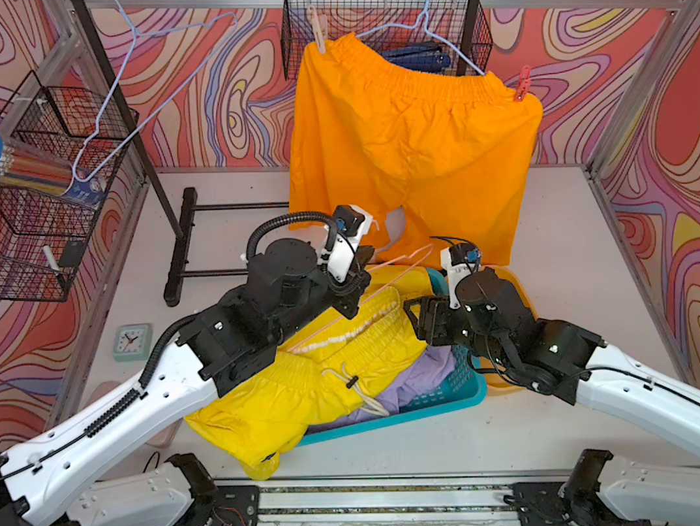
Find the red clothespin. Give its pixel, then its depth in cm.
(526, 81), 64.8 cm
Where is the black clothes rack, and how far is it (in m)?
(184, 274), 1.022 m
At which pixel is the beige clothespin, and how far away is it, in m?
(321, 26), 0.763 m
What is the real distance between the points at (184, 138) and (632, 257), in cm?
110.8
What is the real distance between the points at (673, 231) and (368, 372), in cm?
69.7
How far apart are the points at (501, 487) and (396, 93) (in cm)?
66.0
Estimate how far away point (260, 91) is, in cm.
109.4
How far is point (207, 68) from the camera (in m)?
1.050
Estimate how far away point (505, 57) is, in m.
1.031
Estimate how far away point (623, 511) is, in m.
0.618
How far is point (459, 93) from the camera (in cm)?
70.4
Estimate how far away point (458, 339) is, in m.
0.658
